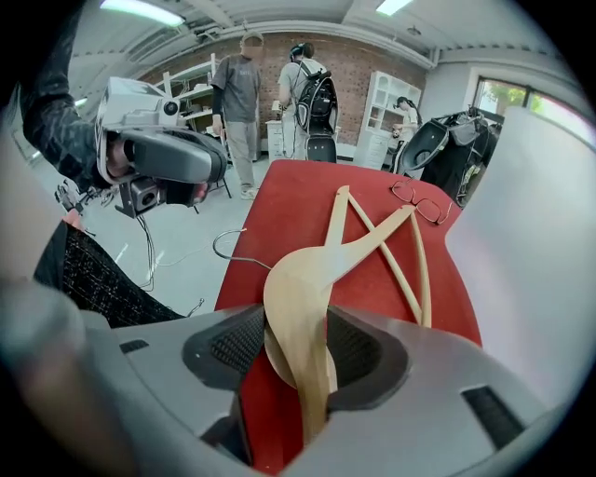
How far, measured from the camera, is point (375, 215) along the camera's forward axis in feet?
0.70

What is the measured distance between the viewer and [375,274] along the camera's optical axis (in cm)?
14.5

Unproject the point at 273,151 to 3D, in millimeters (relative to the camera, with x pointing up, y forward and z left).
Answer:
(1541, 2338, 405)

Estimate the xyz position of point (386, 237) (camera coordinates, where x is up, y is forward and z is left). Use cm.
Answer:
(-0.2, 16.4, -11.6)

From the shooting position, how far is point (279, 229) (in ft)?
0.62

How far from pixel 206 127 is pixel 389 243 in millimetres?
3852

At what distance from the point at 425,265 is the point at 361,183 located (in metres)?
0.22

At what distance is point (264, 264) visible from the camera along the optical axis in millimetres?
152

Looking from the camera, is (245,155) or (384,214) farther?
(245,155)

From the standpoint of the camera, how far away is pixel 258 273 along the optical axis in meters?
0.14

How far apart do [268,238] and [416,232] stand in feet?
0.74

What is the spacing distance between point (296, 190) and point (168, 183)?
7.94 inches

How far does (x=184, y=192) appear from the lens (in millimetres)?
142

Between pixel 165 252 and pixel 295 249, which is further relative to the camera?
pixel 165 252

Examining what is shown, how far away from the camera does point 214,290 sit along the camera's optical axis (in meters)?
0.93

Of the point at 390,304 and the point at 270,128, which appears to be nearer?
the point at 390,304

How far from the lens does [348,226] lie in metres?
0.19
